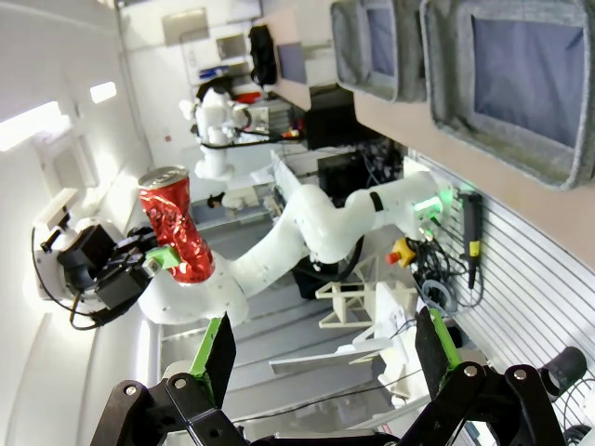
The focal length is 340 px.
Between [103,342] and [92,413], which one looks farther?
[103,342]

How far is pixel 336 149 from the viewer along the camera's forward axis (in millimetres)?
3057

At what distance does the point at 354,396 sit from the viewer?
299.5 cm

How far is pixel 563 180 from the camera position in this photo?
309 millimetres

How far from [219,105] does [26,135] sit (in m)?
1.509

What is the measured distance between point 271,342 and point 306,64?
9.291 feet

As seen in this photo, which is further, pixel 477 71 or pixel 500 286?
pixel 500 286

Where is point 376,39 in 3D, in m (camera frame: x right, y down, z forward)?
(0.194, -0.450, 0.689)

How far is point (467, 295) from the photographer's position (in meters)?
0.859

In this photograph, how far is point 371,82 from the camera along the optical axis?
30.30 inches

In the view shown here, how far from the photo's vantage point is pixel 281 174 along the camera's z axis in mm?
2666

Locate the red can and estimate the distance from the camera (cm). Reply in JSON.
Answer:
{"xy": [175, 224], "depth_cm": 31.4}

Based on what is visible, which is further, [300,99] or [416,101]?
[300,99]

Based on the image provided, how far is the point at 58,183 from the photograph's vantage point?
7.212 feet

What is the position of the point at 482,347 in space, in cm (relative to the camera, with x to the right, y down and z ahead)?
(53.3, 32.0, 82.0)

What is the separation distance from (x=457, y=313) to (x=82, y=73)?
13.262ft

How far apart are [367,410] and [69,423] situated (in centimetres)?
253.5

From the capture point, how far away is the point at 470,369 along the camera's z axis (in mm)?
93
